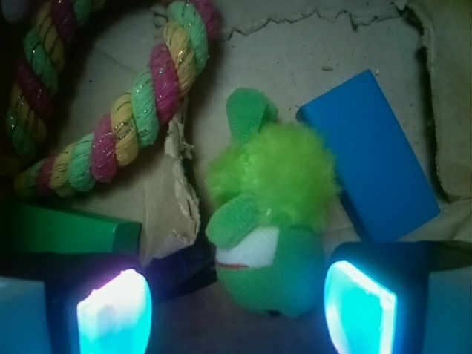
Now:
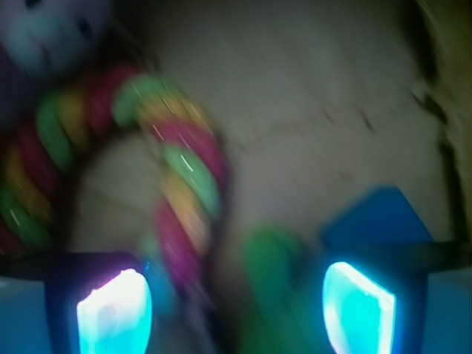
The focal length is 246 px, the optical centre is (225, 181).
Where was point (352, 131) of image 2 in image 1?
[338, 28]
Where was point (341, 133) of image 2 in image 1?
[327, 29]
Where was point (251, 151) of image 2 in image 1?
[243, 38]
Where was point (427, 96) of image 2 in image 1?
[408, 7]
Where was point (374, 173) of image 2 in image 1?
[355, 67]
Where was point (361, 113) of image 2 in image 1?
[346, 14]
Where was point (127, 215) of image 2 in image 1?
[126, 87]
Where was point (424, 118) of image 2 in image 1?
[404, 25]
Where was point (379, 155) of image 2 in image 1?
[361, 52]
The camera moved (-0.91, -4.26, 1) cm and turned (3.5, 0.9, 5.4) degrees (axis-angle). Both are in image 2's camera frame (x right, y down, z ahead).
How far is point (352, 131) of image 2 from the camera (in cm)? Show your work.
In image 1: (338, 28)
Lens distortion: too large to triangulate
Depth by eye ≈ 9.2 cm
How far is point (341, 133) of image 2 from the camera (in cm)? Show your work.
In image 1: (327, 29)
Lens distortion: too large to triangulate
Depth by eye ≈ 9.2 cm
